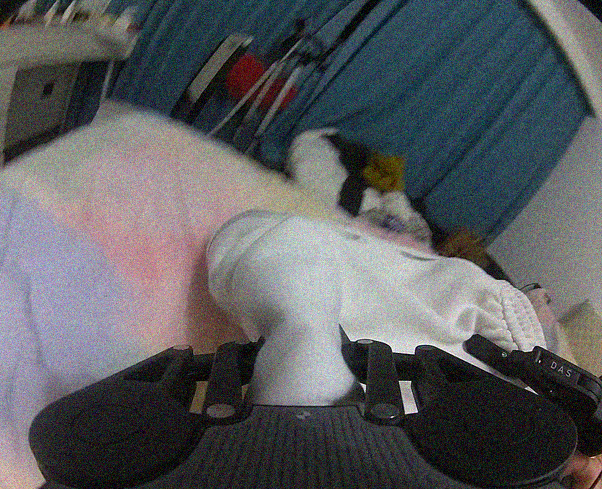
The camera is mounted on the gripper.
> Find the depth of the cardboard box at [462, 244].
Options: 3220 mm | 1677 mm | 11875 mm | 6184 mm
1677 mm
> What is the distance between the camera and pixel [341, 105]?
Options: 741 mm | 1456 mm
1456 mm
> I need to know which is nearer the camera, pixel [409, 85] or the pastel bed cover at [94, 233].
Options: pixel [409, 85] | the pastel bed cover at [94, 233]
the pastel bed cover at [94, 233]
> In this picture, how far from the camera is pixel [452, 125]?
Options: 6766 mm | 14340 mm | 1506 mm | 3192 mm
1506 mm
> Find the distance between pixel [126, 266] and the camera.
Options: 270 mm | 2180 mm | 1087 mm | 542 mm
270 mm
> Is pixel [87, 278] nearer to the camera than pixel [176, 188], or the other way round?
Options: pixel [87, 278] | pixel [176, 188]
pixel [87, 278]
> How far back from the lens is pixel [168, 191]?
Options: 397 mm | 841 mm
397 mm
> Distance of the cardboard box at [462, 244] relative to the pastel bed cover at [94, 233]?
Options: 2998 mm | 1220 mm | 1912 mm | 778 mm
1912 mm
